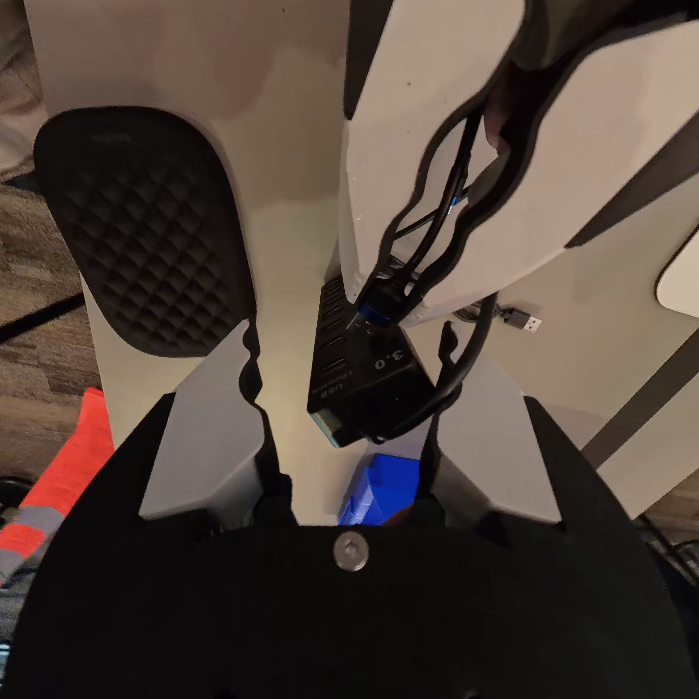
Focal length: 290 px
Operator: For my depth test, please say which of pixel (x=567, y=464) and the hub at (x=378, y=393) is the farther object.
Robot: That would be the hub at (x=378, y=393).
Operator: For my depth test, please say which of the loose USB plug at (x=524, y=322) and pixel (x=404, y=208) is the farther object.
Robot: That would be the loose USB plug at (x=524, y=322).
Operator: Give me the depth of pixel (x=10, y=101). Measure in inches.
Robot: About 9.1 in.
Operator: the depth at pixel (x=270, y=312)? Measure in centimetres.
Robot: 27.2 cm, roughly.
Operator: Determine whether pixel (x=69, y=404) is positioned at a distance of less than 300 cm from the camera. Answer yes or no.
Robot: Yes.
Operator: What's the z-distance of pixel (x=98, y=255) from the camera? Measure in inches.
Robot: It's roughly 8.7 in from the lens.
